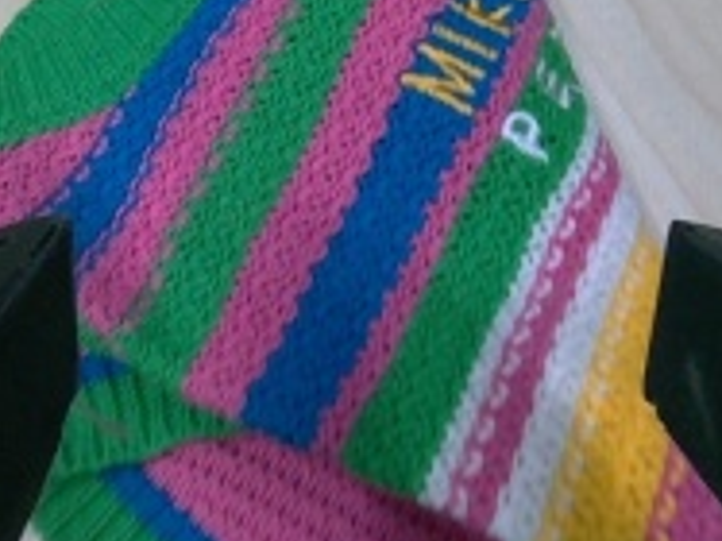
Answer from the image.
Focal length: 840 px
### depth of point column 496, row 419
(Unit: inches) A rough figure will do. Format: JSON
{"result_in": 5}

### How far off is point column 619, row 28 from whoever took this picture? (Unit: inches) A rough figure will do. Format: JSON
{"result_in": 8}

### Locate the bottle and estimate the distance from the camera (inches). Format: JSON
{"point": null, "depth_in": null}

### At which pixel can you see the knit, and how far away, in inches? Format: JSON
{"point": [353, 284], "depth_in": 6}

